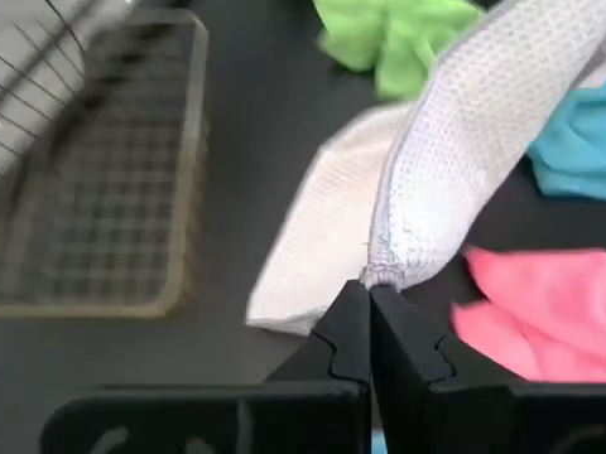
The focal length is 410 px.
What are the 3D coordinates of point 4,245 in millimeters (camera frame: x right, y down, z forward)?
(-328, 20, 468)

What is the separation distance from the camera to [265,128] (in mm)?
491

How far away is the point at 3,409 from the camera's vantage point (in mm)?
412

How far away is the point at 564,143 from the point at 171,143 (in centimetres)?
44.6

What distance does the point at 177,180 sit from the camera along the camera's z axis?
473 millimetres

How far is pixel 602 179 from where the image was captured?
418 mm

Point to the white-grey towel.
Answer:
[384, 270]

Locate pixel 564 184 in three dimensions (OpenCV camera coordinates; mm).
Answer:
(282, -46, 419)

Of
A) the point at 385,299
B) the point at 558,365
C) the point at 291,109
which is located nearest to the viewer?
the point at 385,299

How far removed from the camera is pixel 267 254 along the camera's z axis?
17.29 inches

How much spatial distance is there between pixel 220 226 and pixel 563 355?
1.184 feet

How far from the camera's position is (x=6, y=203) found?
1.581 feet

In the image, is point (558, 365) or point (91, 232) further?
point (91, 232)

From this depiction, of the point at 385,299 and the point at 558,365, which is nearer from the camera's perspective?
the point at 385,299

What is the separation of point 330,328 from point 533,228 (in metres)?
0.42

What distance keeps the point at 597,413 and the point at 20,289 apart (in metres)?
0.53

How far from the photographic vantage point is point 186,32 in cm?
55.0

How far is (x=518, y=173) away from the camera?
0.44 m
